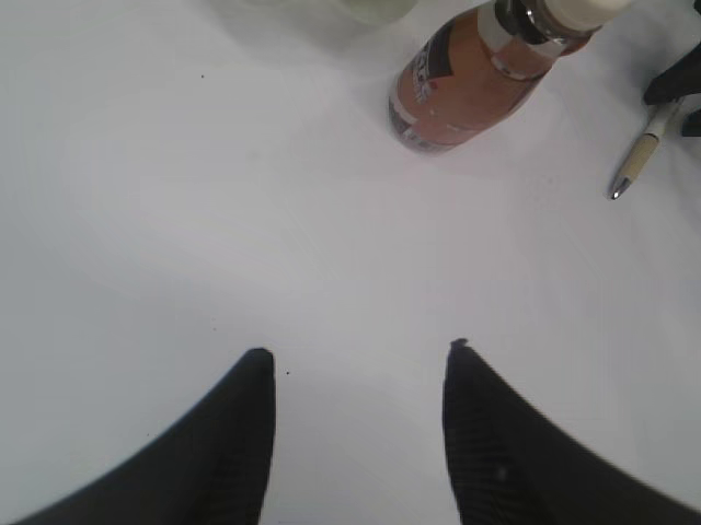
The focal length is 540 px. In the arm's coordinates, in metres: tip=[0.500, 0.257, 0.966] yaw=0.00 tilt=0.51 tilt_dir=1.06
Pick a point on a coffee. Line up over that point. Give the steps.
Coffee: pixel (471, 76)
Where the gripper would land: (266, 323)
Offset right in the image ≈ 0.079 m
Offset up in the image ≈ 0.117 m
Image right, in the arm's axes = (cos(yaw), sin(yaw)) = (cos(0.00), sin(0.00)) = (1.000, 0.000)
Image up, in the arm's axes = (-sin(yaw), cos(yaw)) = (0.000, 1.000)
Move = offset right · image right + offset up · image up = 0.079 · (1.000, 0.000) + 0.117 · (0.000, 1.000) = (0.079, 0.117) m
Target = tip + move = (0.500, 0.257) + (0.079, 0.117) = (0.579, 0.374) m
Length of the move = √(0.079² + 0.117²) = 0.141 m
Lined up already (within 0.02 m)? 0.141 ≥ 0.02, so no
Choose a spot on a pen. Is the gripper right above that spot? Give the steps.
Pen: pixel (642, 153)
Where the gripper would land: (266, 323)
Offset right in the image ≈ 0.253 m
Offset up in the image ≈ 0.113 m
Image right, in the arm's axes = (cos(yaw), sin(yaw)) = (cos(0.00), sin(0.00)) = (1.000, 0.000)
Image up, in the arm's axes = (-sin(yaw), cos(yaw)) = (0.000, 1.000)
Move = offset right · image right + offset up · image up = 0.253 · (1.000, 0.000) + 0.113 · (0.000, 1.000) = (0.253, 0.113) m
Target = tip + move = (0.500, 0.257) + (0.253, 0.113) = (0.753, 0.370) m
Length of the move = √(0.253² + 0.113²) = 0.277 m
Lined up (within 0.02 m)? 0.277 ≥ 0.02, so no
